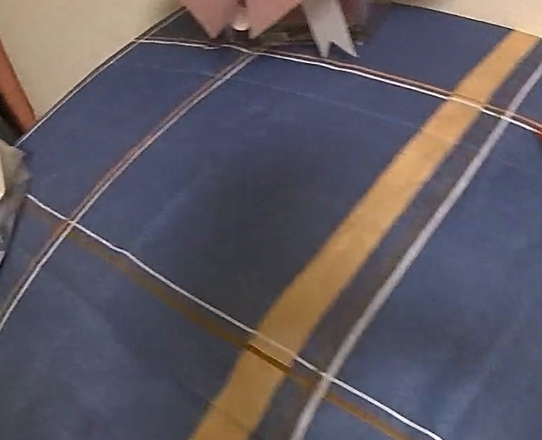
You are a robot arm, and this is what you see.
- What depth does the camera see point 499,374 at?
- about 18.7 cm
- What depth does the camera see point 296,191 at?
- about 29.3 cm
- At what distance from the camera does point 359,406 appear?
- about 19.5 cm
- Could you work out the distance between point 397,337 and point 359,406?
- about 3.9 cm
- Which sits in front relative to the camera, point 509,392 or point 176,145?
- point 509,392
- Depth-wise, point 397,337 or point 458,435: which comes first?
- point 458,435
- If I drew a straight line from point 296,191 to point 499,374, how long would it be?
- about 16.3 cm
- how far between point 458,435 and point 176,145
- about 28.6 cm
